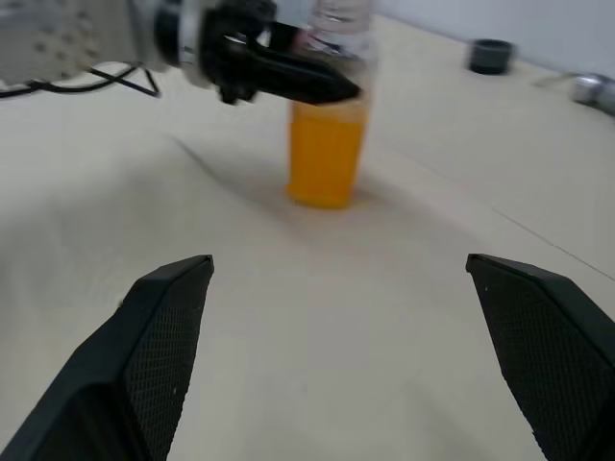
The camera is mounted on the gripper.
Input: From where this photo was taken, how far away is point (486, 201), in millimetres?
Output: 330 millimetres.
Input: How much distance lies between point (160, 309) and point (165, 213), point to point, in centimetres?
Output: 26.7 centimetres.
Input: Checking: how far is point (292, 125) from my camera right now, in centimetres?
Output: 28.6 centimetres.
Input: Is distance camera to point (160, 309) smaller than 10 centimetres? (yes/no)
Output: Yes.
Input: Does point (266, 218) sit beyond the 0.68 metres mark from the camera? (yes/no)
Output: No.
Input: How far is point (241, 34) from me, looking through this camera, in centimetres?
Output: 24.5 centimetres.
